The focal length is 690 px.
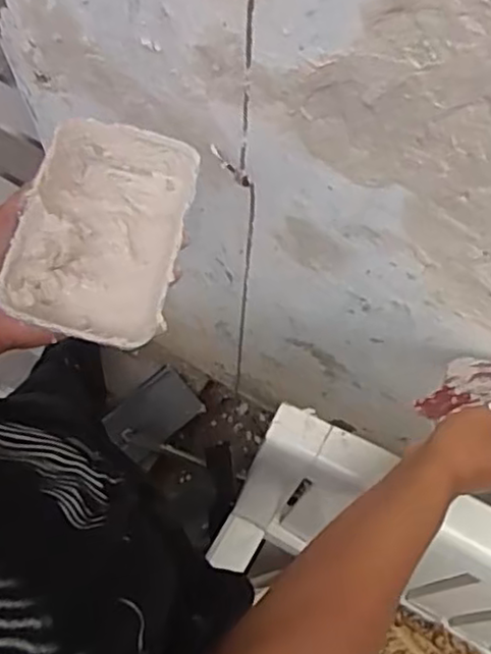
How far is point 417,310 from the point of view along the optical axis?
71.8 centimetres

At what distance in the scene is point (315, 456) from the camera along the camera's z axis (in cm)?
60.6

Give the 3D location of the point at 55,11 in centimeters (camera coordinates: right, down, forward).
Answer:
(-16.4, -27.0, 61.7)

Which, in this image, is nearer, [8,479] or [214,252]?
[8,479]

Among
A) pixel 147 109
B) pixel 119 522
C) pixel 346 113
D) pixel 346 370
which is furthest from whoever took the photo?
pixel 346 370

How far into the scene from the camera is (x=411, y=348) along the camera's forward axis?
79.9 centimetres

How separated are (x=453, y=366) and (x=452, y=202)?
21.2 cm

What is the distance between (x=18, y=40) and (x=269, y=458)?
469 mm

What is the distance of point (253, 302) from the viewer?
0.94 m

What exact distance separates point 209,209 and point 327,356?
301 millimetres

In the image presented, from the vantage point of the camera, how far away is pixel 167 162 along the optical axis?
0.55 meters

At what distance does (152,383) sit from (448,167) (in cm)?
103.1

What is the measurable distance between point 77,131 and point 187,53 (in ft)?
0.35

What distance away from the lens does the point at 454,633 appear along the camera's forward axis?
0.85 meters

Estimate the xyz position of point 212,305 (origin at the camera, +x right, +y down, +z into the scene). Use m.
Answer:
(-0.050, -0.032, 1.034)

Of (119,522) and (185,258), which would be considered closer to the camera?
(119,522)

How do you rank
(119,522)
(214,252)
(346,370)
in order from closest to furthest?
(119,522) → (214,252) → (346,370)

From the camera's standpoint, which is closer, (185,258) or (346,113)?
(346,113)

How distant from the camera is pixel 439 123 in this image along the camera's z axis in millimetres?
482

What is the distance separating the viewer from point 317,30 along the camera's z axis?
469mm

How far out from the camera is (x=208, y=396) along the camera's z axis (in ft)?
4.92

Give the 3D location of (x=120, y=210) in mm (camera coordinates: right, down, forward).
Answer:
(-97, -90, 543)

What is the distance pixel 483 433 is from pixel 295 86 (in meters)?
0.30
